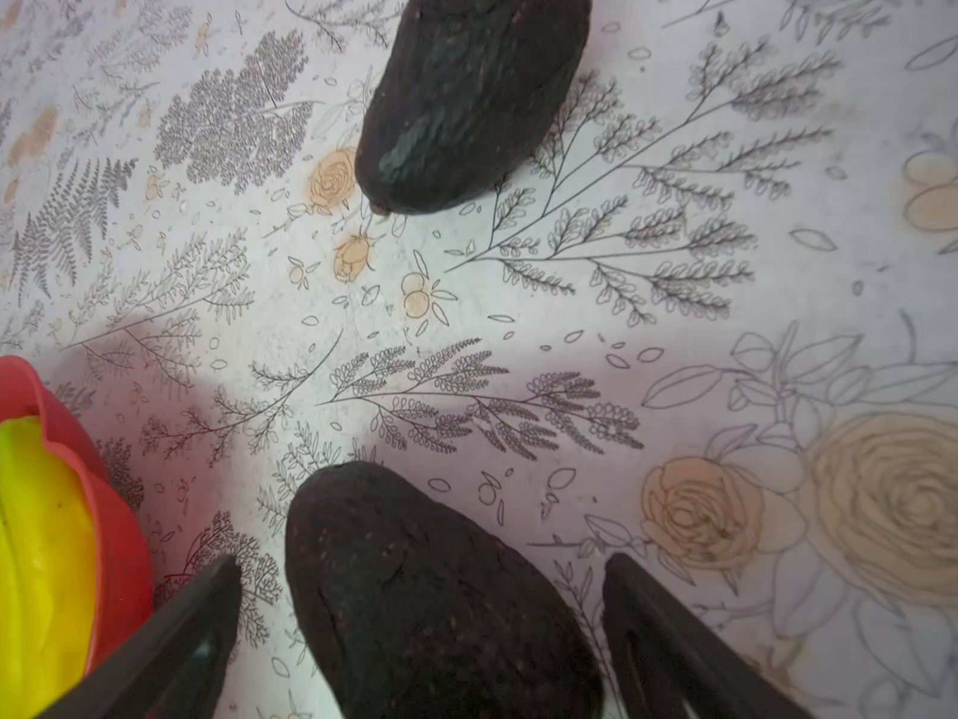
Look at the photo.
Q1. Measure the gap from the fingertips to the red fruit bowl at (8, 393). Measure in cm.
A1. ~21.5 centimetres

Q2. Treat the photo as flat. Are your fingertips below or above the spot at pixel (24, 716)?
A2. above

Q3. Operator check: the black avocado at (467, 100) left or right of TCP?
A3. right

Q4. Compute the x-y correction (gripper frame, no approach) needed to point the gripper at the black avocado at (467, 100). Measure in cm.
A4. right: 1.1 centimetres; up: 9.6 centimetres

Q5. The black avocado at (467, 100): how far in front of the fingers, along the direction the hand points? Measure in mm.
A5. ~63 millimetres

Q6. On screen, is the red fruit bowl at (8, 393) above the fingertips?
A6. yes

